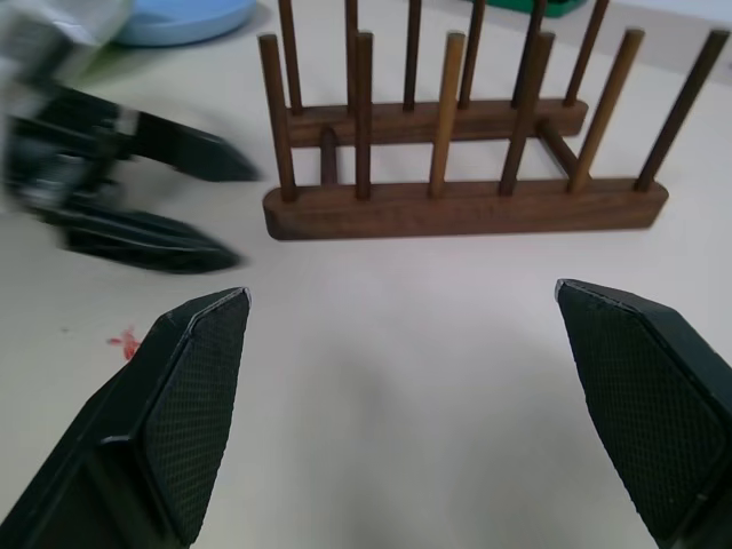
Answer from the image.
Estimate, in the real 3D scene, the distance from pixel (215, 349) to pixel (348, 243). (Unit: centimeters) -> My estimate is 15.5 cm.
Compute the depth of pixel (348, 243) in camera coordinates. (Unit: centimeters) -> Roughly 23.1 cm from the viewpoint.
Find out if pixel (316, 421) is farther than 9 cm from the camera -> yes
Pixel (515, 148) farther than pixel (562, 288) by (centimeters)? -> 11.1 cm behind.
